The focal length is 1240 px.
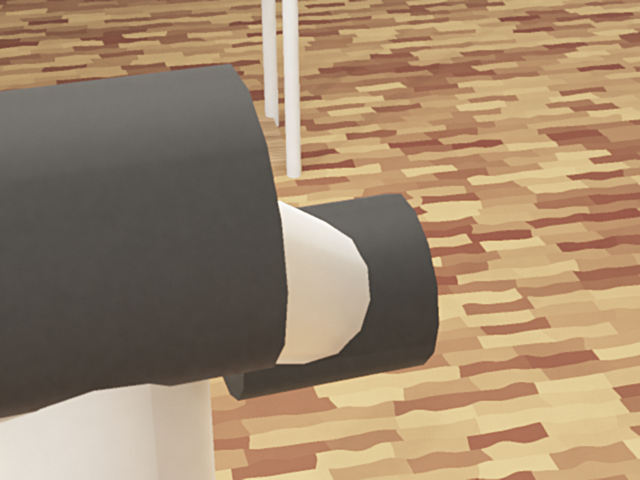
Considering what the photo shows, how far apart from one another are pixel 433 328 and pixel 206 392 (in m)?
0.244

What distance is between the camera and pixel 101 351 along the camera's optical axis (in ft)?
1.066

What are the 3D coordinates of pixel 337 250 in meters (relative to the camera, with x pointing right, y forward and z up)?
(0.008, 0.539, -0.005)

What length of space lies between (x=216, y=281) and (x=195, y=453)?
0.075m

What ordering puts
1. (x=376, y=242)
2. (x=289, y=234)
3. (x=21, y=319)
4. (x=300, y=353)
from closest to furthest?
1. (x=21, y=319)
2. (x=289, y=234)
3. (x=300, y=353)
4. (x=376, y=242)

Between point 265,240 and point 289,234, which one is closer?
point 265,240

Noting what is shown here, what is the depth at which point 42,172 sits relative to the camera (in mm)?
314

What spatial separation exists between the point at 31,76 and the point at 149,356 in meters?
1.656

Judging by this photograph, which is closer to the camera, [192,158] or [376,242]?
[192,158]

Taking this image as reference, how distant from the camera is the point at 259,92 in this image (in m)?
1.845

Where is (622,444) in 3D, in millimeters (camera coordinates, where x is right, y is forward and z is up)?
(269, 1102, -182)

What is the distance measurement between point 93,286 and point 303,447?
31.79 inches

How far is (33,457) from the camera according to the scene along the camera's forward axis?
1.168 feet

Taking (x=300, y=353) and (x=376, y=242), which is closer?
(x=300, y=353)

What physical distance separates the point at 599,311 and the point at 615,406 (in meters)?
0.167

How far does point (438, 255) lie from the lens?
1406mm

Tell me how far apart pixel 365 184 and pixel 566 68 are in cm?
51.7

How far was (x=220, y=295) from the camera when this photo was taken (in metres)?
0.326

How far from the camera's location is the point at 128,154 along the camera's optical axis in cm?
32.1

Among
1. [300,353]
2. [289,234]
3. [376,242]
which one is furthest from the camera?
[376,242]

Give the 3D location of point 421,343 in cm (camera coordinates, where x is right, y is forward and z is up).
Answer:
(5.0, 61.1, -5.1)

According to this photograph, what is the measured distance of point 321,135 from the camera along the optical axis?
1.704 metres

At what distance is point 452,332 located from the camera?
4.150 ft
